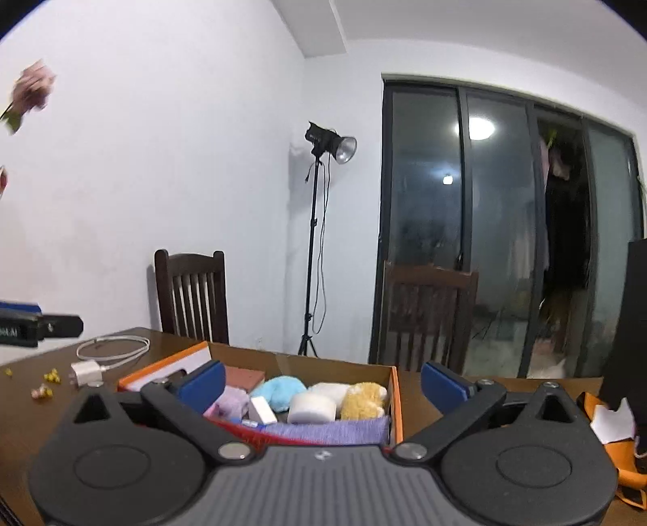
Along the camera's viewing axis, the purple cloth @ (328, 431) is 30 centimetres out.
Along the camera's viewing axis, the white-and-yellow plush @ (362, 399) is 36 centimetres out.
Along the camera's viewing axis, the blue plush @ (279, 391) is 39 centimetres out.
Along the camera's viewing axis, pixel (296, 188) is 194 centimetres out.
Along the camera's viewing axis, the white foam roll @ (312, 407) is 33 centimetres out.
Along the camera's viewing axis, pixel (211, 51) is 88 centimetres out.
